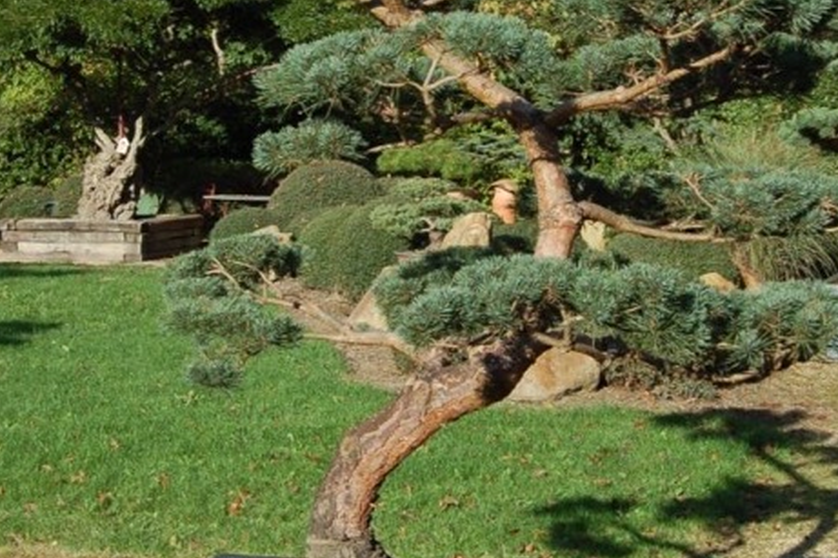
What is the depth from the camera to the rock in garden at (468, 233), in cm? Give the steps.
Opposite edges: (442, 235), (492, 235)
Actual size across the view ≈ 30.7 cm
Apparent size = 492 - 442 = 50 px
Focal length ≈ 1580 px
Depth = focal length * actual size / apparent size = 1580 * 30.7 / 50 = 970.1 cm
